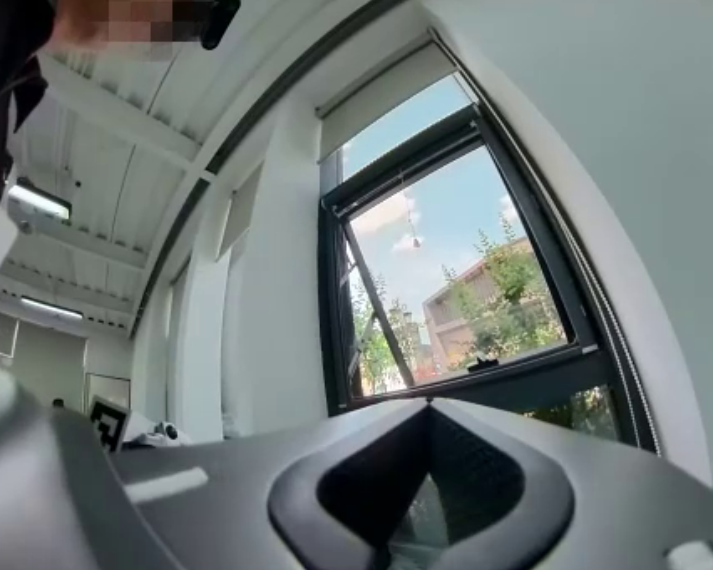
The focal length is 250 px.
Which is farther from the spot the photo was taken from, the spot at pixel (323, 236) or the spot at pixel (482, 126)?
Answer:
the spot at pixel (323, 236)
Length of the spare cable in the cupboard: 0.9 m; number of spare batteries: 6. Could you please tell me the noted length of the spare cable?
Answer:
0.9 m
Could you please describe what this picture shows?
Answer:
A tilted wide-angle view past a dark grey device in the foreground shows a dark-framed window, partly open, with trees, a building and a blue sky outside, alongside white walls and a ceiling with lights.
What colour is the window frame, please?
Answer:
The window frame is black or very dark grey.
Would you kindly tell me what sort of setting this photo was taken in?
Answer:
It was taken indoors, in a room with white walls and a high, beamed ceiling.
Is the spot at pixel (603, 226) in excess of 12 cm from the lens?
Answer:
yes
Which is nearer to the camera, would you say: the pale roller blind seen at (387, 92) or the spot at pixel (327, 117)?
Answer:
the pale roller blind seen at (387, 92)
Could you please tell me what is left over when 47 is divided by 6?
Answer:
The remainder is 5, because 6 times 7 is 42.
